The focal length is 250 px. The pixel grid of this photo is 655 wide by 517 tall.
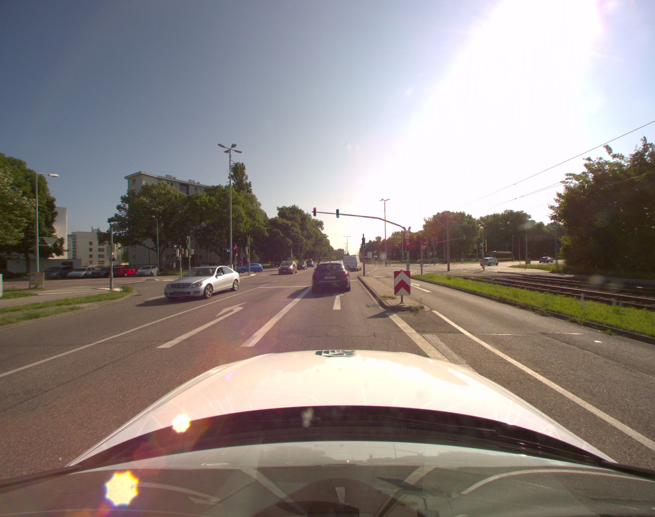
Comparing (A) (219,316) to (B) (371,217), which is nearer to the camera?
(A) (219,316)

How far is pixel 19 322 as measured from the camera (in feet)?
22.9

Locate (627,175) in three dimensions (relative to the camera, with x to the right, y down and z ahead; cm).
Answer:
(2270, -621, 1885)

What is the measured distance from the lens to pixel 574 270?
918 inches

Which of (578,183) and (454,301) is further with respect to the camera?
(578,183)

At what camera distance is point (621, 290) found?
11853mm

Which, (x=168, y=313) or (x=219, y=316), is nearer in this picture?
(x=219, y=316)

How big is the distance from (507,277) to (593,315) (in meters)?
16.7

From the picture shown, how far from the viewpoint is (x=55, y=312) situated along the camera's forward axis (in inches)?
320

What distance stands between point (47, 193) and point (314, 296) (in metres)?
69.2

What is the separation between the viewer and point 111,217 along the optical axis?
4504 centimetres

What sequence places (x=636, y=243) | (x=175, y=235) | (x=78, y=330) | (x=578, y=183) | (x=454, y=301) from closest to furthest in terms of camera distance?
(x=78, y=330) < (x=454, y=301) < (x=636, y=243) < (x=578, y=183) < (x=175, y=235)

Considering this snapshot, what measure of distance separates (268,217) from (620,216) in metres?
55.1

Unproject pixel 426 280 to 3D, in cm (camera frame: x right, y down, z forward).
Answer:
(649, 160, 1690)

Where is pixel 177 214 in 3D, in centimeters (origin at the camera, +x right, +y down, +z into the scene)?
(-2967, -811, 4705)

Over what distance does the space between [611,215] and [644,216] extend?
3553mm

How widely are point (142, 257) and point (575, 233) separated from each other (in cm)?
7743

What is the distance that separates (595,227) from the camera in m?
21.7

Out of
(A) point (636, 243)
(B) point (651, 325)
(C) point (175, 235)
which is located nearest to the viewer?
(B) point (651, 325)

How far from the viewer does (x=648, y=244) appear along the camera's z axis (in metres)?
18.6

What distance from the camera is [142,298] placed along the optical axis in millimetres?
11939

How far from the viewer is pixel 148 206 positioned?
4451cm

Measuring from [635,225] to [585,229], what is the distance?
12.6ft
